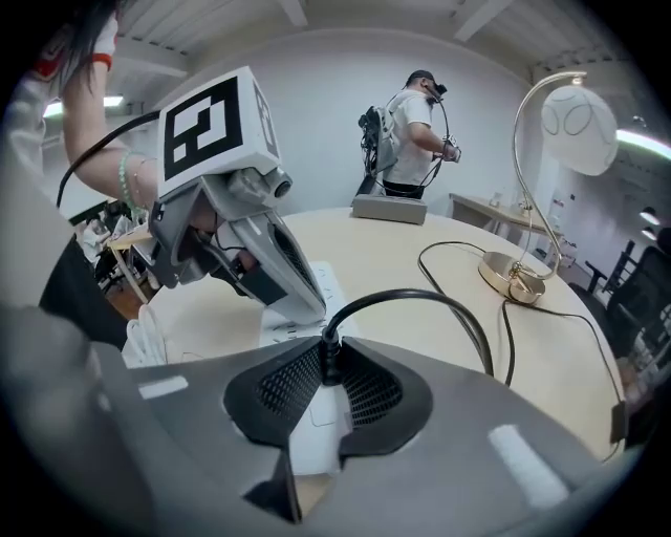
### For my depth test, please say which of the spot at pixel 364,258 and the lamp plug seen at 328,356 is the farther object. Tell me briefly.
The spot at pixel 364,258 is the more distant one.

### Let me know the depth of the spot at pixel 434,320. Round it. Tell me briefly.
I'd say 17 centimetres.

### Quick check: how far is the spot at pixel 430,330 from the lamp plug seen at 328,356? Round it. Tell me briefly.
I'd say 13 centimetres.

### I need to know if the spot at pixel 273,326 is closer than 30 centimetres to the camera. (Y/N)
Y

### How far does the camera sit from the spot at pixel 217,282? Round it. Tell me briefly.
It's roughly 23 centimetres from the lens.

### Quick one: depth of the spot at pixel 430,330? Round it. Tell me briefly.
16 centimetres or so.

